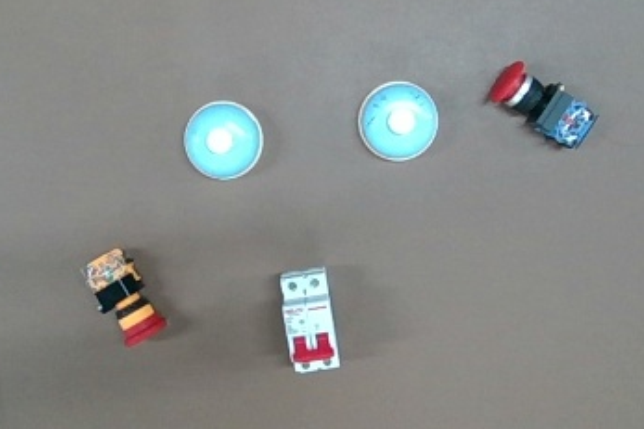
At its longest, the white circuit breaker at (312, 340) measures roughly 77 millimeters.
The width across the white circuit breaker at (312, 340) works out to 38 millimeters.
